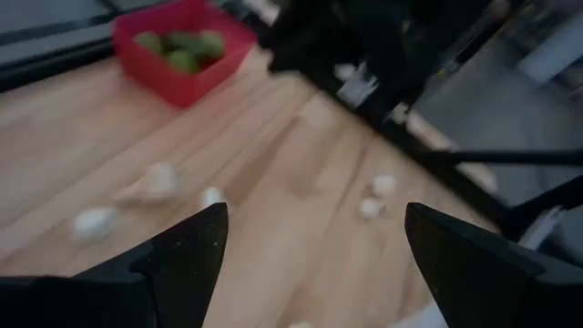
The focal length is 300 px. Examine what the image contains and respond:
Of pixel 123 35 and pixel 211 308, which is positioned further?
pixel 123 35

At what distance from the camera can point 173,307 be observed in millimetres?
68

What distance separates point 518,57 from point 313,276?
582.9 centimetres

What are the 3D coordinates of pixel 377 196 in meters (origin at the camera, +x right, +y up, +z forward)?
(0.137, -0.048, 0.480)

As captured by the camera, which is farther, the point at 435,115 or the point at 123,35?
the point at 435,115

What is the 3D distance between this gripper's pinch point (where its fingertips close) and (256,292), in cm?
23.9

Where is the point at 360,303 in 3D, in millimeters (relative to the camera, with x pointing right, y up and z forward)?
(82, -169, 362)

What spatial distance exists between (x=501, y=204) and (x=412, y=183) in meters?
0.236

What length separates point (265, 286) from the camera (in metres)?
0.322

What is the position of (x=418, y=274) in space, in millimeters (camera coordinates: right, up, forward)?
(184, -159, 432)

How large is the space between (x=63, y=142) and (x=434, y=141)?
26.88 inches

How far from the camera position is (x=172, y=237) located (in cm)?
7.6

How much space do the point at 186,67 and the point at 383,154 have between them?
15.06 inches

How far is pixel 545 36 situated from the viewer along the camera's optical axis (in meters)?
4.343

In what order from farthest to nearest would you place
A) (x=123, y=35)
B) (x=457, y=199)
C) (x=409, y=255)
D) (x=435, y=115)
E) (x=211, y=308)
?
(x=435, y=115) → (x=457, y=199) → (x=409, y=255) → (x=123, y=35) → (x=211, y=308)

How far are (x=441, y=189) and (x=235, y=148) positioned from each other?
0.427m

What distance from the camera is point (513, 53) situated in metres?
4.645

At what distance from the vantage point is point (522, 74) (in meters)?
4.840

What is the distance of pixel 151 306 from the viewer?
59 millimetres

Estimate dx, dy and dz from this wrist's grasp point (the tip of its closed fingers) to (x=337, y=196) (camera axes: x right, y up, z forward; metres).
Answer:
(0.057, -0.026, 0.342)

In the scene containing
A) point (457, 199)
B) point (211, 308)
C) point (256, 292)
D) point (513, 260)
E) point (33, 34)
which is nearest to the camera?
point (513, 260)

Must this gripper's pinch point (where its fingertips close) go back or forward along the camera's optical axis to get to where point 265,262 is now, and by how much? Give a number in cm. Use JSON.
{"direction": "forward", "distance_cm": 22.8}

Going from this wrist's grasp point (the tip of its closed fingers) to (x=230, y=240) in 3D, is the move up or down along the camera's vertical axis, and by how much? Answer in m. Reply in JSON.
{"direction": "down", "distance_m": 0.065}

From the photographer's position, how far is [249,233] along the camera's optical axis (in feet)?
1.148

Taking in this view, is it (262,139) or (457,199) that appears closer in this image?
(262,139)

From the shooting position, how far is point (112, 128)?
0.349m

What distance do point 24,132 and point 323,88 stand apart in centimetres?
47.3
